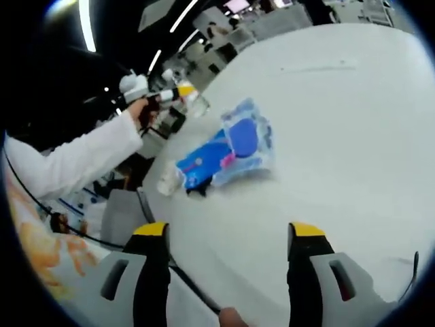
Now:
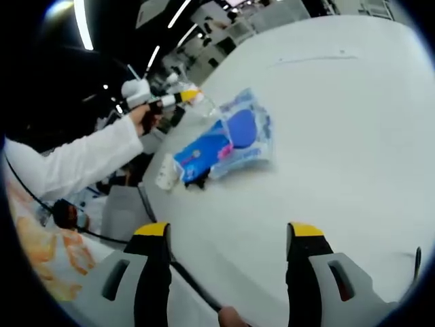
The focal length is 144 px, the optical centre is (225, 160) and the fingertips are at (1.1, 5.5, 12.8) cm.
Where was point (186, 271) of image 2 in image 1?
[187, 275]
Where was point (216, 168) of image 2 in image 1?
[218, 176]
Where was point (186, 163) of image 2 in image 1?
[188, 171]
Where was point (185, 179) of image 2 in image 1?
[187, 186]
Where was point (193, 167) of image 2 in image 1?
[195, 175]
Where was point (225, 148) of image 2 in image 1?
[227, 157]
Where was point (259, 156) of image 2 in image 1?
[260, 165]
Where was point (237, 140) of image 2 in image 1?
[239, 149]
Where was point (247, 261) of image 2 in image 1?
[247, 266]
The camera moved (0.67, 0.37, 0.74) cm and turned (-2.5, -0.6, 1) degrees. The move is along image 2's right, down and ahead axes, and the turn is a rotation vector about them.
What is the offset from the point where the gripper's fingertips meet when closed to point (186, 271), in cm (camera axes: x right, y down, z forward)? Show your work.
In image 1: (187, 275)
Lens distortion: too large to triangulate
Depth ≈ 20.4 cm
Right of the camera ≈ -7.3 cm
Down from the camera ≈ 21.0 cm
From the fingertips = (right, down, depth) − fingertips = (-7.3, 21.0, 20.4) − (1.1, 5.5, 12.8) = (-8.4, 15.5, 7.6) cm
Would the fingertips close on that exact spot? no
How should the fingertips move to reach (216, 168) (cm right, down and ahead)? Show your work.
In image 1: (218, 176)
Lens distortion: small
Without the rotation = (218, 176) rotated by (2.5, 0.6, -1) degrees = (220, 170)
Disparity in x = 220 − 216 = 4 px, too small to triangulate
Depth ≈ 24.3 cm
Right of the camera = (x − centre x) × depth / focal length = (216 − 225) × 24.3 / 144 = -1.5 cm
Down from the camera = (y − centre y) × depth / focal length = (168 − 160) × 24.3 / 144 = 1.4 cm
From the fingertips = (right, down, depth) − fingertips = (-1.5, 1.4, 24.3) − (1.1, 5.5, 12.8) = (-2.6, -4.1, 11.5) cm
Would the fingertips close on that exact spot? no
